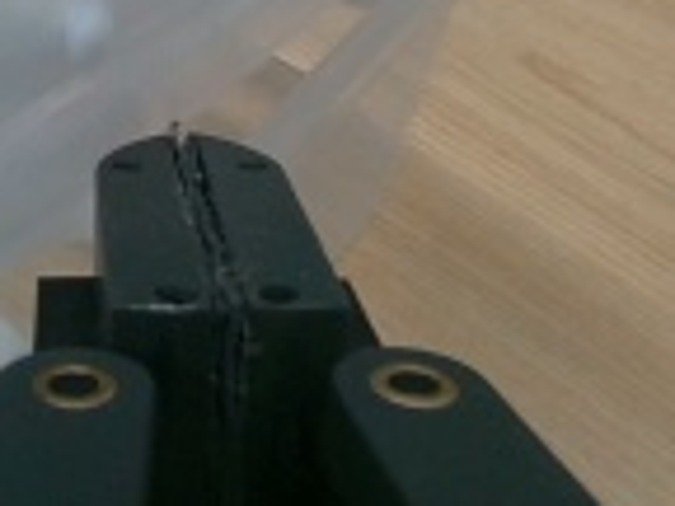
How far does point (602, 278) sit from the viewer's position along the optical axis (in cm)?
26.1

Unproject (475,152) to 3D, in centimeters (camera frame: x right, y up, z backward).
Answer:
(3.4, 2.6, -27.6)

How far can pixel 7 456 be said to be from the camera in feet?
0.21

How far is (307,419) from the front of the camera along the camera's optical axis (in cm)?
8.5

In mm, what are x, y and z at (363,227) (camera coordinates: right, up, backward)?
(5, 7, -258)

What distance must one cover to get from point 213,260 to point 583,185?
7.78 inches

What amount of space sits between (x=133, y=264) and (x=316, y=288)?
16 millimetres

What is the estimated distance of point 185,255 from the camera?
90 mm

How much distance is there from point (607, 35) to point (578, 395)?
11.1 centimetres

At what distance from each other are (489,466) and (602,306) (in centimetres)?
19.5

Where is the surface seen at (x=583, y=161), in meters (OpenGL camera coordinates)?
(0.060, 0.024, -0.279)

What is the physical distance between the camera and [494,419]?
7.4cm

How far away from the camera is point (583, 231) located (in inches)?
10.55

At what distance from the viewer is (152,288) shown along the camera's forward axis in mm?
84

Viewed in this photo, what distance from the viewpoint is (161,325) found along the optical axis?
0.08m

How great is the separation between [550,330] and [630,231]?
0.118 ft

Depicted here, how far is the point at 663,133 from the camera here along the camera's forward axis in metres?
0.29
